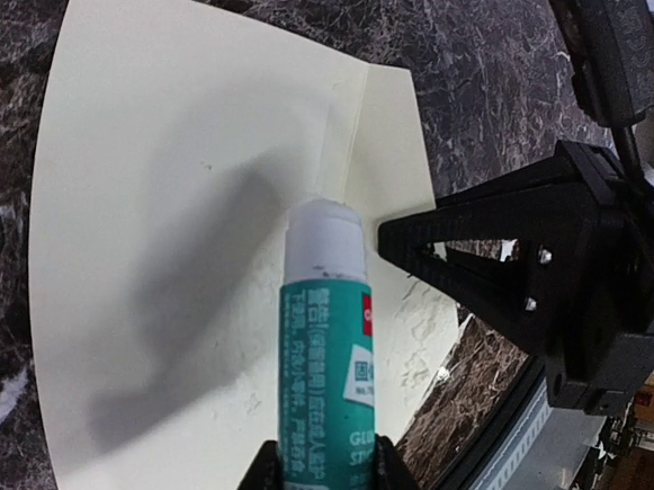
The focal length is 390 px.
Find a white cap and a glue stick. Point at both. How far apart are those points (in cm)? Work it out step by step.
White cap: pixel (323, 239), depth ≈ 8.8 cm
Glue stick: pixel (325, 439), depth ≈ 7.3 cm
Offset across the image ≈ 4.2 cm
Depth offset = 8.8 - 7.3 = 1.5 cm
Total distance = √(offset across the image² + depth offset²) = √(4.2² + 1.5²) = 4.5 cm
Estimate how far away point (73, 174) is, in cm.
9.8
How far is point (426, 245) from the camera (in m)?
0.145
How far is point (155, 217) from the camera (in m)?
0.115
